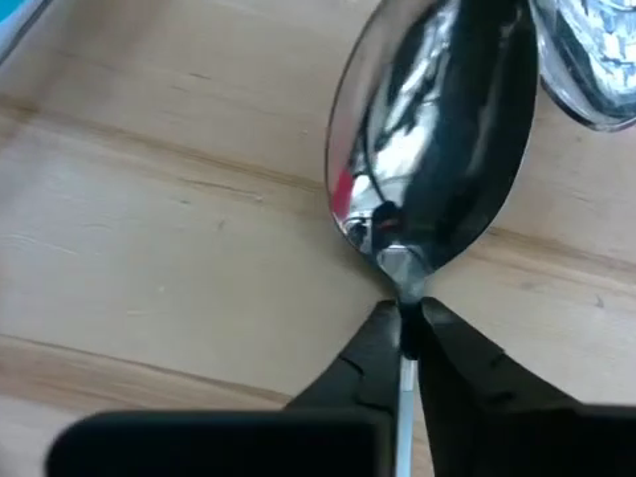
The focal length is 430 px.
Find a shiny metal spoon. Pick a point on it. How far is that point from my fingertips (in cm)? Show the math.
Where the fingertips would meet: at (403, 317), depth ≈ 11.0 cm
Shiny metal spoon: at (429, 130), depth ≈ 8.9 cm
Forward = object depth − fingertip depth = 8.9 − 11.0 = -2.1 cm
Right of the fingertips ≈ 0.4 cm
Down from the fingertips ≈ -4.2 cm
Total distance = √(forward² + right² + down²) = √((-2.1)² + 0.4² + (-4.2)²) = 4.7 cm
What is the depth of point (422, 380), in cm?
8.9
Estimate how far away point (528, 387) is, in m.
0.063
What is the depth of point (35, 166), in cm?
9.4
